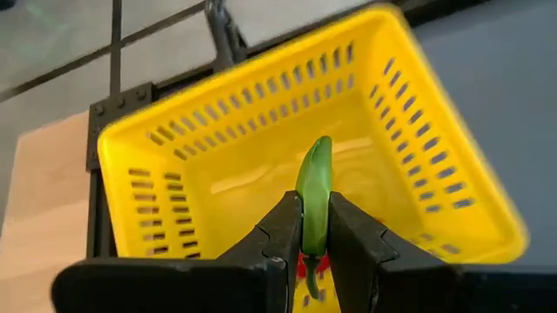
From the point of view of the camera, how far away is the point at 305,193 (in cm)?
10.2

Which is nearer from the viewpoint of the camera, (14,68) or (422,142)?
(422,142)

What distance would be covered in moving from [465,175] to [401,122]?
41 mm

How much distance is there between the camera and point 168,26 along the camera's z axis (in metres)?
1.500

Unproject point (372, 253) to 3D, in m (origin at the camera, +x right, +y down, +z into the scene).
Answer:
(0.021, 0.021, 0.063)

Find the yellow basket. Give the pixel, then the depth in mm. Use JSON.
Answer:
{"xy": [252, 165], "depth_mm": 181}

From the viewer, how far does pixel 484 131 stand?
0.522 ft

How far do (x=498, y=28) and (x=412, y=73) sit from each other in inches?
4.23

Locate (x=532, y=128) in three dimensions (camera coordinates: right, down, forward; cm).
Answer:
(13.8, -1.7, 15.3)

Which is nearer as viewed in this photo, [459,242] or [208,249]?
[459,242]

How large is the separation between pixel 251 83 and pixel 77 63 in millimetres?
1957

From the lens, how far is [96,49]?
1.605m

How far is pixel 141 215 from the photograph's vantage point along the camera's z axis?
0.144m

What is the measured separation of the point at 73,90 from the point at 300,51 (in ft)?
6.109

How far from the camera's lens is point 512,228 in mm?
97

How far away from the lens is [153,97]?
216mm

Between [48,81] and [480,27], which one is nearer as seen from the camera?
[480,27]

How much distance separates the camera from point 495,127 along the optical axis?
0.518ft
